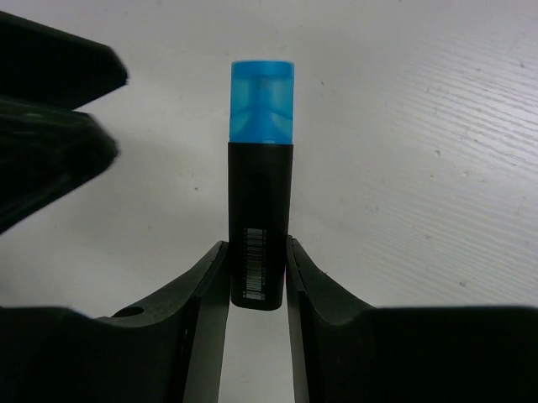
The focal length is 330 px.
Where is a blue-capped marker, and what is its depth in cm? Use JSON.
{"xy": [261, 146], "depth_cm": 13.1}
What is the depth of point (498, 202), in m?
0.194
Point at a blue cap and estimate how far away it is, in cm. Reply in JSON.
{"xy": [262, 83], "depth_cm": 12.8}
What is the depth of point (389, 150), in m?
0.213
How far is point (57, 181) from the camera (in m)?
0.080
